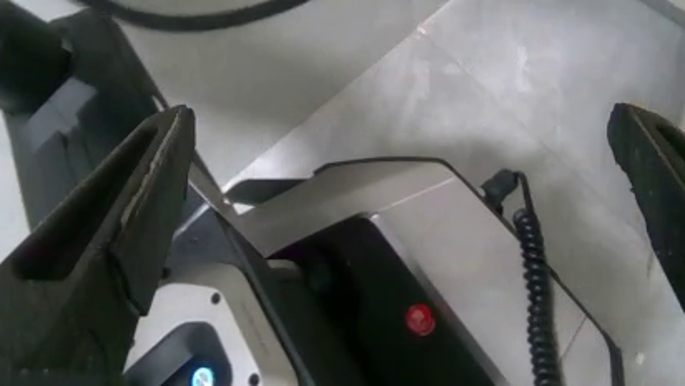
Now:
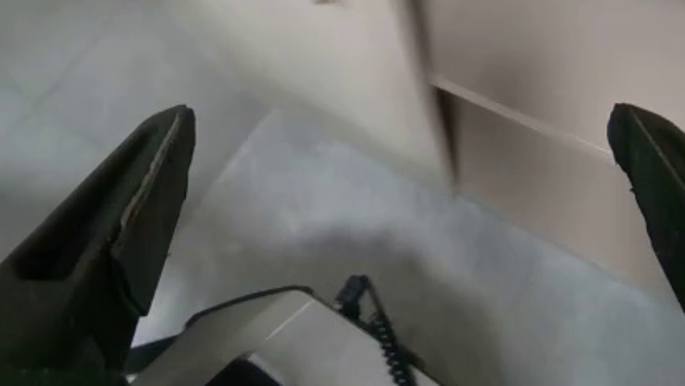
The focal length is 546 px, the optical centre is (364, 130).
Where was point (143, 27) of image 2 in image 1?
out of view
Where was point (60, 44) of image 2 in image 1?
out of view
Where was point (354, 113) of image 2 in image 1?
out of view
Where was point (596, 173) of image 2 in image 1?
out of view
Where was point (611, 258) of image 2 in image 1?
out of view
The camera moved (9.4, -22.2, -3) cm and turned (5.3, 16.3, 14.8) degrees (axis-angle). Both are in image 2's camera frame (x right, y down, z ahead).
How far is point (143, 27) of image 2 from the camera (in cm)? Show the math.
In image 1: out of view, so can't triangulate
Depth by eye ≈ 74.3 cm
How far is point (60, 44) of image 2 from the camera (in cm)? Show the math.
In image 1: out of view, so can't triangulate
Depth by eye ≈ 65.8 cm
